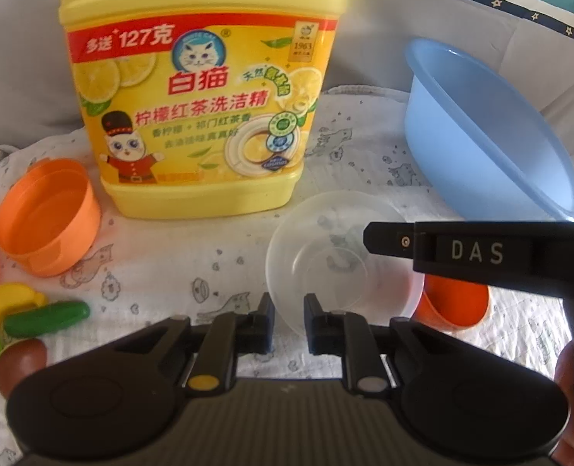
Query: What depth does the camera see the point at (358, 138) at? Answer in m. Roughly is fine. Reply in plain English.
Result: The estimated depth of the point at (358, 138) from the camera is 0.28 m.
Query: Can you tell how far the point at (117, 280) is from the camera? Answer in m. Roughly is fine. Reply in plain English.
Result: The z-distance from the camera to the point at (117, 280) is 0.17 m.
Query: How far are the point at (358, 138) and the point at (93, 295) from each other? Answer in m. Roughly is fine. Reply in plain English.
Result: Straight-line distance, the point at (358, 138) to the point at (93, 295): 0.27 m.
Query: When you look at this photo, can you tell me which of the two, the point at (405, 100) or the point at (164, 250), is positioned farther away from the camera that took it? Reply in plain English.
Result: As for the point at (405, 100) and the point at (164, 250), the farther away is the point at (405, 100).
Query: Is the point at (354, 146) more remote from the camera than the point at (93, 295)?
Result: yes
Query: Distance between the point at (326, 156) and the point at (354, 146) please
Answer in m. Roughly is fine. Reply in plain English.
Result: A straight line from the point at (326, 156) to the point at (354, 146) would be 0.04 m long.
